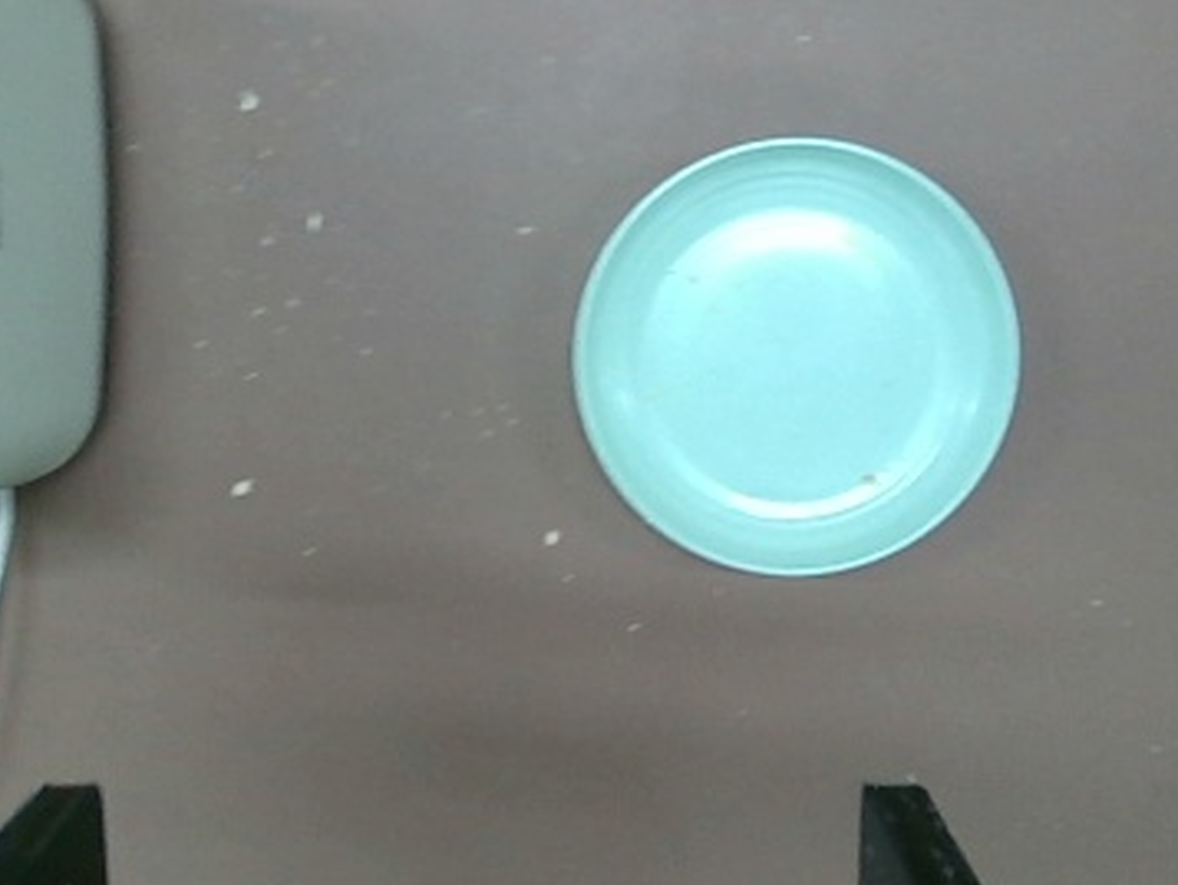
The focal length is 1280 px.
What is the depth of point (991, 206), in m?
0.59
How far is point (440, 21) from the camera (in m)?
0.60
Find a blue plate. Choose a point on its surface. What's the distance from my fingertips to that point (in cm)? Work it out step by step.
Where the fingertips would meet: pixel (488, 812), depth ≈ 16.4 cm
Blue plate: pixel (796, 338), depth ≈ 59.6 cm
Forward = object depth - fingertip depth = 59.6 - 16.4 = 43.2 cm
Right of the fingertips ≈ 11.6 cm
Down from the fingertips ≈ -5.8 cm
Total distance = sqrt(forward^2 + right^2 + down^2) = sqrt(43.2^2 + 11.6^2 + (-5.8)^2) = 45.1 cm
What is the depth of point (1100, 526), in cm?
59.8
